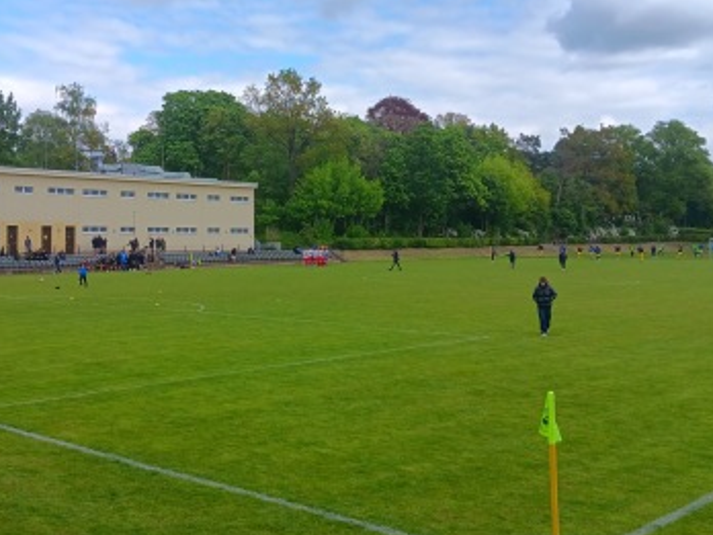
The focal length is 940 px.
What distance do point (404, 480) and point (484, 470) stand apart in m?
0.98

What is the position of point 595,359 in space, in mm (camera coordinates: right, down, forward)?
(4733, 1822, 19247)

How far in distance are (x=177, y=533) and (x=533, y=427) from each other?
5.95m

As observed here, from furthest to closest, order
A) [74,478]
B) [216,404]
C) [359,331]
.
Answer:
[359,331], [216,404], [74,478]

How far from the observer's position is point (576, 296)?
37621 mm

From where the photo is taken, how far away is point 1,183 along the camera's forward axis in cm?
6669

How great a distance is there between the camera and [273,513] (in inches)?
346

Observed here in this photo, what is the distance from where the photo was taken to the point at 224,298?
36316 mm

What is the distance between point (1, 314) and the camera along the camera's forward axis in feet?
95.2

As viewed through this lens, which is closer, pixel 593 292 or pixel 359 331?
pixel 359 331

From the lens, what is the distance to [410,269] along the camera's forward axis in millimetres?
65577

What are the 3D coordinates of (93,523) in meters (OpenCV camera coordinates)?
(-2.36, 2.29, 8.38)

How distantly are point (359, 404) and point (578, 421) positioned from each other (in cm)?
315

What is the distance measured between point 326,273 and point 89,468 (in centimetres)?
4940

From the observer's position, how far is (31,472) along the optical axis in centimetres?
1004

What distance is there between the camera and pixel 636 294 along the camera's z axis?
38947 mm

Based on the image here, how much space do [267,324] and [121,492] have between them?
16.5 meters

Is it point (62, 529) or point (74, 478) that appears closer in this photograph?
point (62, 529)

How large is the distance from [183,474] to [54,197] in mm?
64324

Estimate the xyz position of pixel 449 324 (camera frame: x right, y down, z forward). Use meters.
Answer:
(2.54, 1.56, 26.18)

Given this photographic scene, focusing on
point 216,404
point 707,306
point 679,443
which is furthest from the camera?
point 707,306

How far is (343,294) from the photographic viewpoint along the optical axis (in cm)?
3891

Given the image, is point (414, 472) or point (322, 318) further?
point (322, 318)
